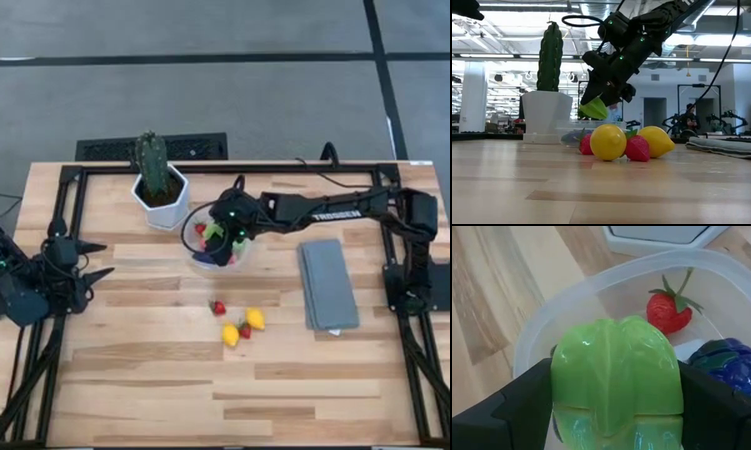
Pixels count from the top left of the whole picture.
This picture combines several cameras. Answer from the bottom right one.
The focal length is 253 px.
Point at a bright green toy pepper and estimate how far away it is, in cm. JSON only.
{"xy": [615, 385], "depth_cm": 7.9}
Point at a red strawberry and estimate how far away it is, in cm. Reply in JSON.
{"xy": [670, 310], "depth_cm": 17.1}
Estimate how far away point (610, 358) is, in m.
0.080
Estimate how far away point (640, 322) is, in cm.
8.9
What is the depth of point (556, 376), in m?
0.089
